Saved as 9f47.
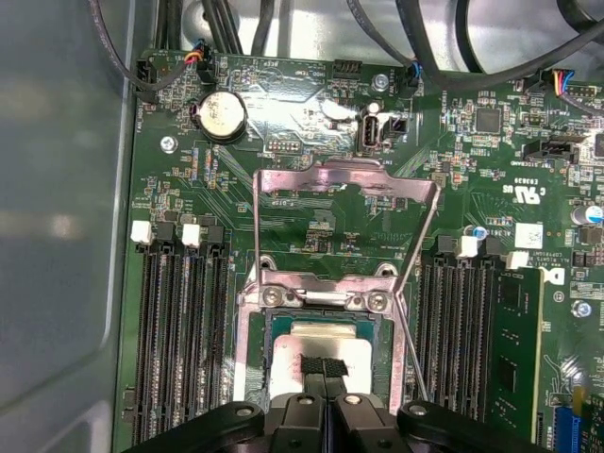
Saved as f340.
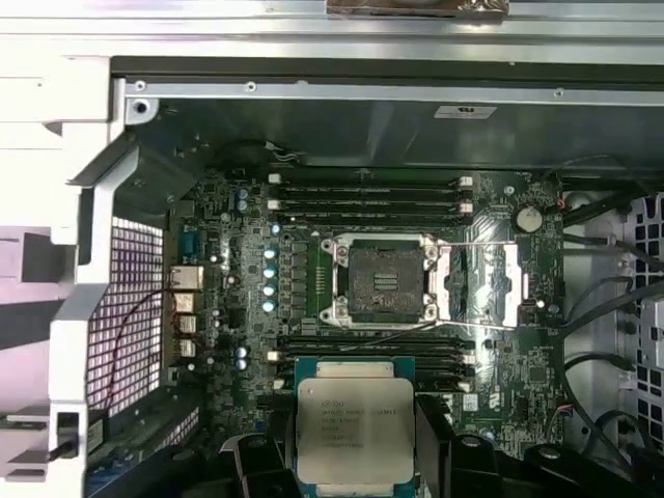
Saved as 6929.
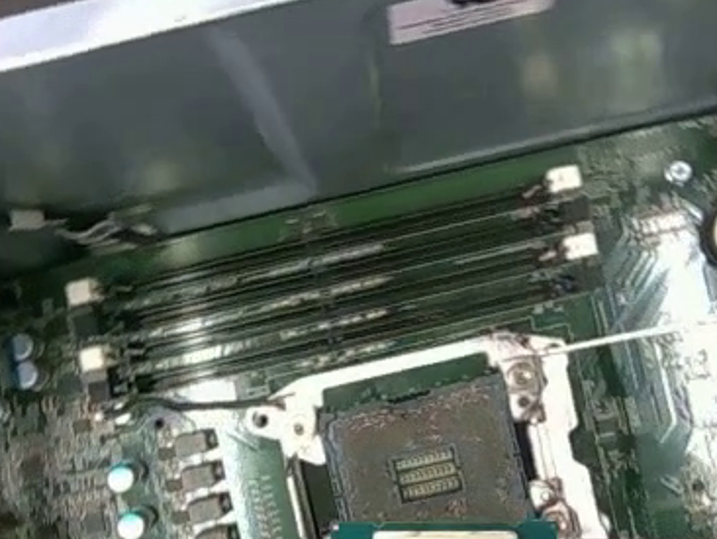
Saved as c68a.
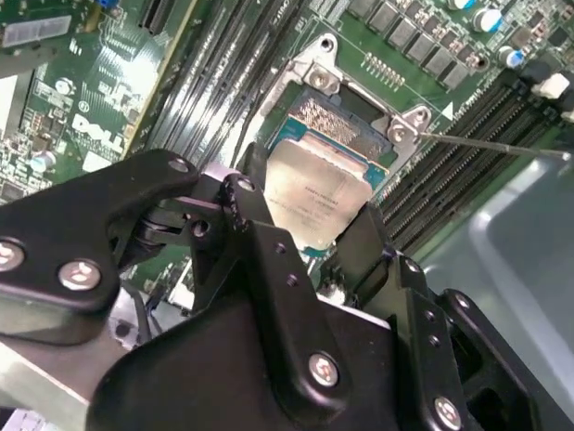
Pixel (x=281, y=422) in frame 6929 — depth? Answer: 24.2 centimeters.
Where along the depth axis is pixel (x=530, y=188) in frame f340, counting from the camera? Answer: 33.2 centimeters.
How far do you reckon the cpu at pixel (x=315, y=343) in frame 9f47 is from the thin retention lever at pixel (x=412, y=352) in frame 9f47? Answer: 4.6 centimeters.
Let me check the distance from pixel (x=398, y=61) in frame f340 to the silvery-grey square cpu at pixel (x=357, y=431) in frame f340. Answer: 15.6 centimeters.
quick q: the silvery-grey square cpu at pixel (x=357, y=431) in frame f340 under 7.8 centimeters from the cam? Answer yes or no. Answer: No.
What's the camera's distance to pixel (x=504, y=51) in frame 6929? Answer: 16.6 centimeters.
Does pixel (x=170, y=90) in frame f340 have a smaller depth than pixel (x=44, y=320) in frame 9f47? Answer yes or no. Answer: No.
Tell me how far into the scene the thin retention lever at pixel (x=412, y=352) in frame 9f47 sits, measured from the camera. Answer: 17.0 centimeters.
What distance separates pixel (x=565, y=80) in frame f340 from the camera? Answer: 18.3 centimeters.
